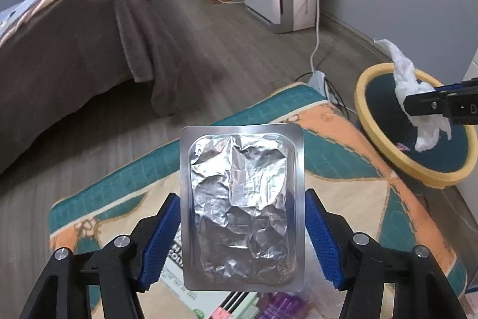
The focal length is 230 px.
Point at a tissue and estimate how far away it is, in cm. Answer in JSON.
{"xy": [411, 80], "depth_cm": 16.5}
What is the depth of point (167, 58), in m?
0.70
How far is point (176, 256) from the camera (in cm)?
21.3
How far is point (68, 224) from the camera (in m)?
0.25
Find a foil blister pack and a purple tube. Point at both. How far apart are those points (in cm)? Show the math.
Foil blister pack: pixel (242, 212), depth ≈ 10.3 cm
Purple tube: pixel (272, 318), depth ≈ 15.9 cm
Offset in the image plane ≈ 13.4 cm
Depth offset = 15.9 - 10.3 = 5.6 cm
Straight-line distance = √(offset in the image plane² + depth offset²) = √(13.4² + 5.6²) = 14.5 cm
